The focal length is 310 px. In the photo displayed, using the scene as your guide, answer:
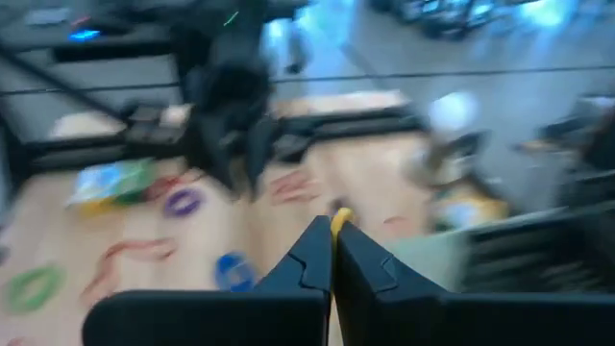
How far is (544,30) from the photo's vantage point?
396.0 centimetres

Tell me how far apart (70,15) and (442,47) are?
3.40 meters

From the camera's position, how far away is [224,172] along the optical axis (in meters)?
0.25

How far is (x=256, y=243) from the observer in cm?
42.7

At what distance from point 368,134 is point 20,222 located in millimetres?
585

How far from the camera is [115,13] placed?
84.4 cm

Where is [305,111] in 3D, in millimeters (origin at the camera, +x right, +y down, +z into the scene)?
(0, -138, 672)

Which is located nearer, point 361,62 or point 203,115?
point 203,115

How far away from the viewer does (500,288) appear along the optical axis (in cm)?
22.3

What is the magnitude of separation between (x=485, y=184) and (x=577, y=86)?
332.3 centimetres

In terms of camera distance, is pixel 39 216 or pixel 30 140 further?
pixel 30 140

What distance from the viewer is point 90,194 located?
1.435ft

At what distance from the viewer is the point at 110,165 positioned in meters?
0.48

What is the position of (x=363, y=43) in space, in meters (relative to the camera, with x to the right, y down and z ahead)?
(0.609, -1.362, 3.224)

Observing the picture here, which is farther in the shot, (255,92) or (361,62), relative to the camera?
(361,62)

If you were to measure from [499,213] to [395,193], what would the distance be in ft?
0.51

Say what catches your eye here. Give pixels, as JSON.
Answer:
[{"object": "yellow rubber band", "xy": [339, 220]}]

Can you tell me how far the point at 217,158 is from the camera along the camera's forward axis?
0.26 metres
